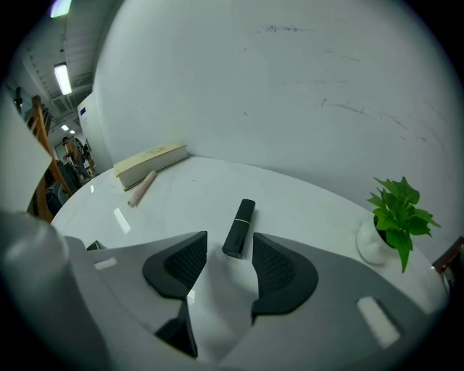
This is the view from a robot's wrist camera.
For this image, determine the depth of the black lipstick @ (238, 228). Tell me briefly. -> It's about 11.7 cm away.
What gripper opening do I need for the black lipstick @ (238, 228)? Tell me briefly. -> Close to 1.9 cm.
